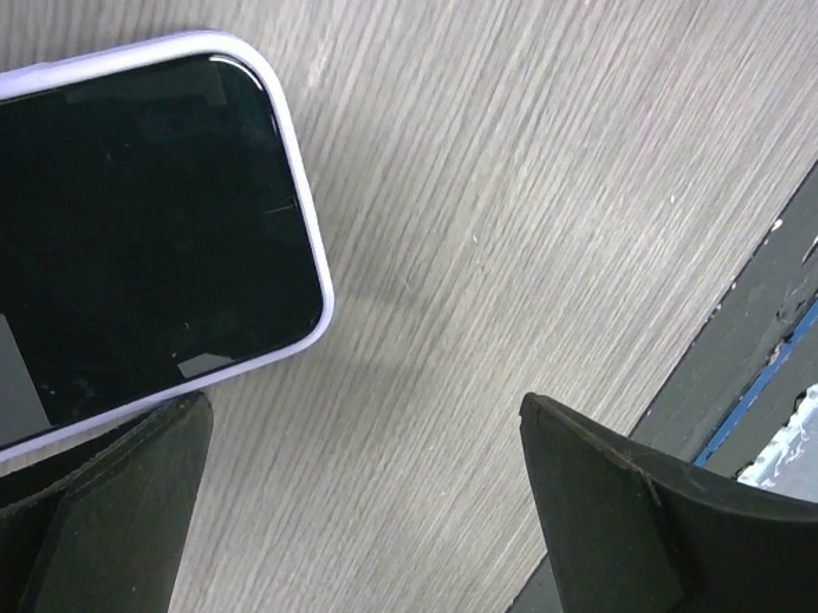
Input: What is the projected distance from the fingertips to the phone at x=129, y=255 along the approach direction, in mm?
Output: 10 mm
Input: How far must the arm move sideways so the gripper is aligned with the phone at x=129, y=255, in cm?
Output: 5.1 cm left
